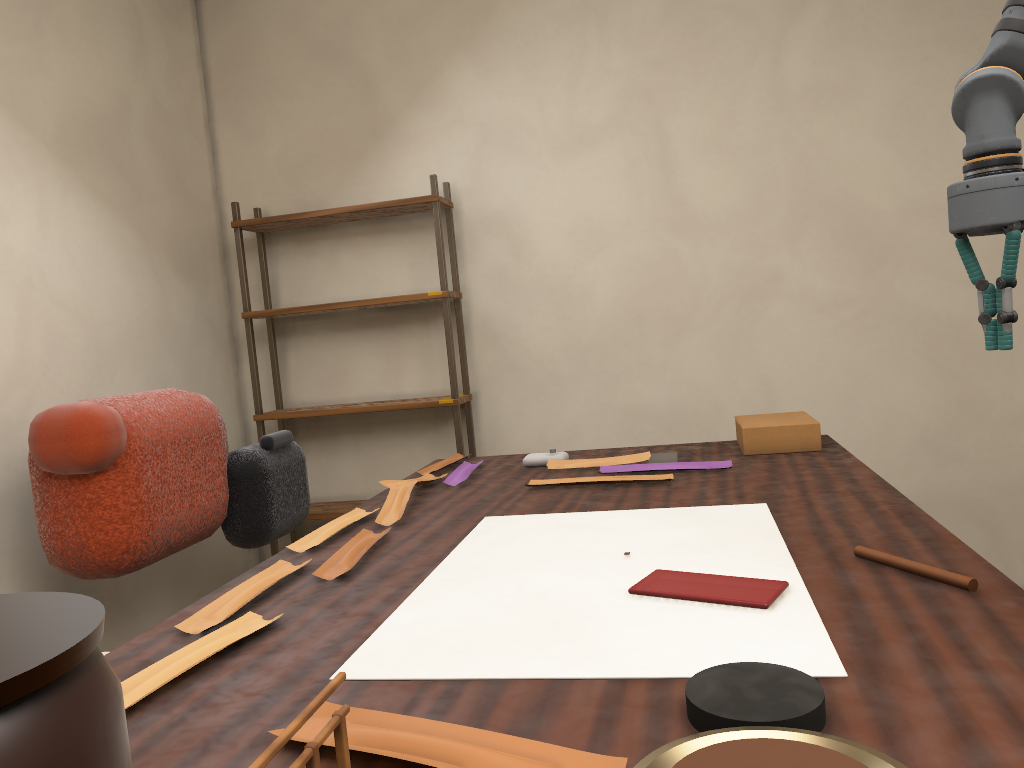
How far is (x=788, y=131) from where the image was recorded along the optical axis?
2.940 m

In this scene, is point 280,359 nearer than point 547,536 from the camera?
No

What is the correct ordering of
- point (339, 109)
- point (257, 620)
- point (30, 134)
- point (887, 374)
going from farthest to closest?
point (339, 109)
point (887, 374)
point (30, 134)
point (257, 620)

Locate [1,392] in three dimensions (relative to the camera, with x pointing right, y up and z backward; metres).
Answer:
(-1.404, -0.023, -2.248)

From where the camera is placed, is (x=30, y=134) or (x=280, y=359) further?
(x=280, y=359)

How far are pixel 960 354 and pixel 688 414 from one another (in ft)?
3.165

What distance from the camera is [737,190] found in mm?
2991

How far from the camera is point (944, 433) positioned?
2918mm

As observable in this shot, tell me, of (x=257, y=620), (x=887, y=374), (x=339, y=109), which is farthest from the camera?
(x=339, y=109)

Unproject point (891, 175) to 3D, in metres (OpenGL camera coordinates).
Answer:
(1.340, 0.736, -2.884)

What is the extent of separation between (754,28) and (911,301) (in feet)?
3.697

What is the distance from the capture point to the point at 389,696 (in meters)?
0.815

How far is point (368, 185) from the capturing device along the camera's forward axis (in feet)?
10.724

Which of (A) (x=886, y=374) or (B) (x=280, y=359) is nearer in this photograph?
(A) (x=886, y=374)

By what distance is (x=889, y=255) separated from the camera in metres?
2.907

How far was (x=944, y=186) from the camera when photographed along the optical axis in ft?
9.361

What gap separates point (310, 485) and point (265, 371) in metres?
0.513

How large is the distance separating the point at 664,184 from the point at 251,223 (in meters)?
1.569

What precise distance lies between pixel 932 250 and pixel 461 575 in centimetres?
241.0

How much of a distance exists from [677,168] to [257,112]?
1.710 m

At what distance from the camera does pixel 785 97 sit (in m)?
2.933

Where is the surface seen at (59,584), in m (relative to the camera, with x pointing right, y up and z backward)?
(-1.327, -0.588, -2.396)

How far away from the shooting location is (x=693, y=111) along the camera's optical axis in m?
2.999
